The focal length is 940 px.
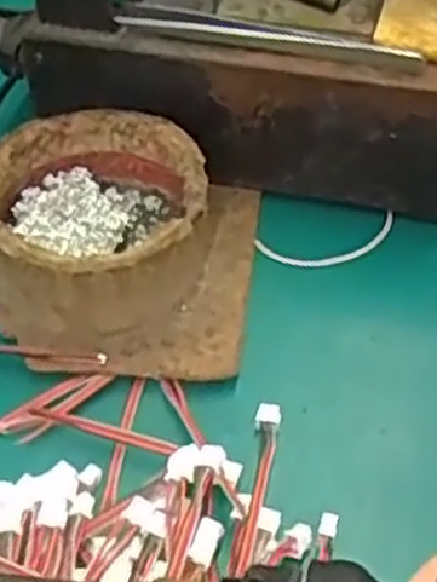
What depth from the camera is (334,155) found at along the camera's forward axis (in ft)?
1.196

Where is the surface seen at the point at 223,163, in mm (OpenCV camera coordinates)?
(2, -52, 381)

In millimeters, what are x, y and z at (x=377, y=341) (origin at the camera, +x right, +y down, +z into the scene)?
(58, 18, 348)

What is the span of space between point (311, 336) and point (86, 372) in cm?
8.2

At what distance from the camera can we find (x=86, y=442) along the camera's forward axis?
32.1cm

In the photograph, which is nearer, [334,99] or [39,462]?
[39,462]

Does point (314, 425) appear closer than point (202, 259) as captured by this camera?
Yes

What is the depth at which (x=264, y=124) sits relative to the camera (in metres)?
0.361

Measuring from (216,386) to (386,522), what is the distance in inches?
2.83

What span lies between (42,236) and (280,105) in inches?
4.07

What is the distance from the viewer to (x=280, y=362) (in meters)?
0.338

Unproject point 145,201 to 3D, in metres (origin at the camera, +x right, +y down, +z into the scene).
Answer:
(-0.030, -0.037, 0.387)

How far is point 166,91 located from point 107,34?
0.031 metres

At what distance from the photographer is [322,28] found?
0.352 m

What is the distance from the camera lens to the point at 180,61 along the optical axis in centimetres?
34.6

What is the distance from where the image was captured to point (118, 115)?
14.22 inches

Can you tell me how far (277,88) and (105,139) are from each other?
0.073 m

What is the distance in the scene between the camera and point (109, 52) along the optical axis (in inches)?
13.80

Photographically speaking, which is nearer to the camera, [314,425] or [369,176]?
[314,425]

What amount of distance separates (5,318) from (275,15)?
153 mm

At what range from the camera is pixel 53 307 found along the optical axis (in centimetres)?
32.9
